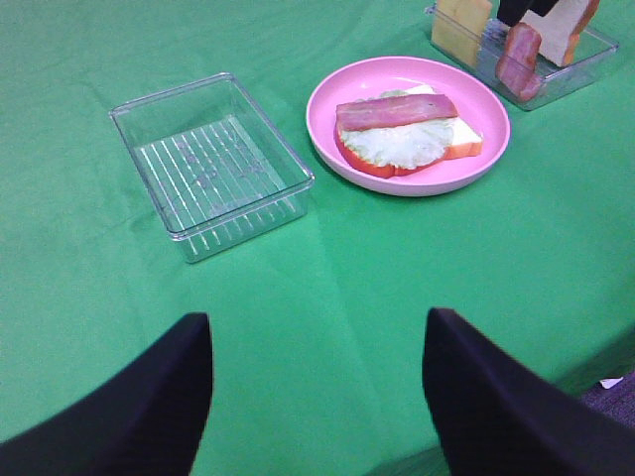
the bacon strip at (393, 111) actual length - 4.9 inches.
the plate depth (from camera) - 22.6 inches.
